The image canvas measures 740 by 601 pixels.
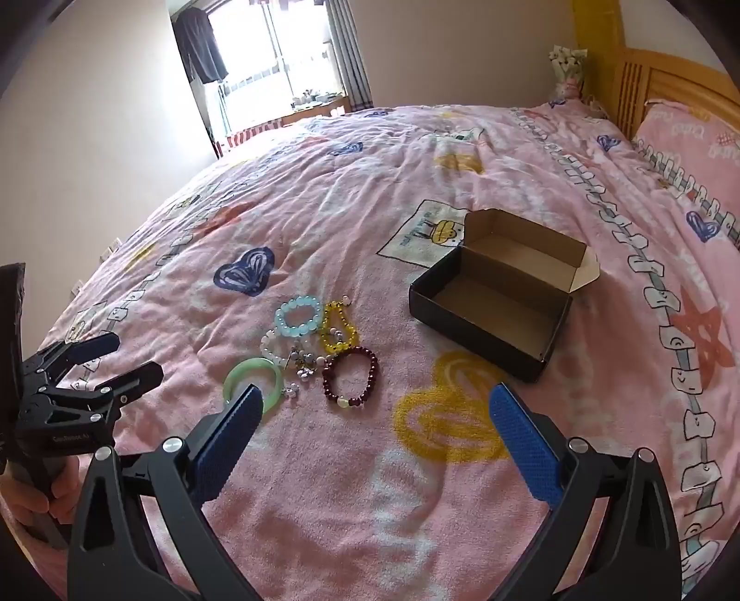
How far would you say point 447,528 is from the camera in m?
0.16

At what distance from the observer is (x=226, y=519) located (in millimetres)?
179

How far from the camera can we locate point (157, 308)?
0.41 metres

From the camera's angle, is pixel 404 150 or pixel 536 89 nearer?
pixel 404 150

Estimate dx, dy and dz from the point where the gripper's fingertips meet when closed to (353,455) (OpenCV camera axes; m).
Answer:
(-0.018, 0.094, 0.092)

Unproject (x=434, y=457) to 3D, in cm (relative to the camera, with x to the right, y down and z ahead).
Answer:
(5.1, 12.6, 20.7)

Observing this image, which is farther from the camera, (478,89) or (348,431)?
(478,89)

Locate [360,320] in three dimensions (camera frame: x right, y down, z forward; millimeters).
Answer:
(-13, 17, 323)

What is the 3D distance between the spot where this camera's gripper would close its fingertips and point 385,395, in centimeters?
13.9

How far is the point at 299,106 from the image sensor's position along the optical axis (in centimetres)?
187.7

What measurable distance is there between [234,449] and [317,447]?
0.17 metres

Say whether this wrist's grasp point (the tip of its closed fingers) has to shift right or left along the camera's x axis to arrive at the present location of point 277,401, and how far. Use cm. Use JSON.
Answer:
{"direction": "left", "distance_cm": 10.0}

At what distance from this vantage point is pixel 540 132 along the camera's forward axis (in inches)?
28.30

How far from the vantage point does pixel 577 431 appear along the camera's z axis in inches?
7.16

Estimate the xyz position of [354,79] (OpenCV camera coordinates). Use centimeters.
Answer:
(-16.0, -194.6, 187.9)

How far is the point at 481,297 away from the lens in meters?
0.31

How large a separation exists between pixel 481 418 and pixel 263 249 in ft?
1.38

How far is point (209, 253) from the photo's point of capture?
0.49m

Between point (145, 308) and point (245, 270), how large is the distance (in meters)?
0.24

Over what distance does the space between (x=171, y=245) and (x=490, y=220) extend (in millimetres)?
709

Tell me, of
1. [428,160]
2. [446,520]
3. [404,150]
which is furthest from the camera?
[404,150]

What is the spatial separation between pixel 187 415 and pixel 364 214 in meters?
0.40

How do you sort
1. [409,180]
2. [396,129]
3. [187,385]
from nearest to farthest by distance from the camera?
[187,385] < [409,180] < [396,129]

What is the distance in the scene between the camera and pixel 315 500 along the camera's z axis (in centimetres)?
19.4

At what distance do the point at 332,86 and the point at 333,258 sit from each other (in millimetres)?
2615

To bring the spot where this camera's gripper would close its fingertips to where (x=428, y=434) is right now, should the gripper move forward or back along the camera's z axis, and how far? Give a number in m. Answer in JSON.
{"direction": "forward", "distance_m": 0.092}
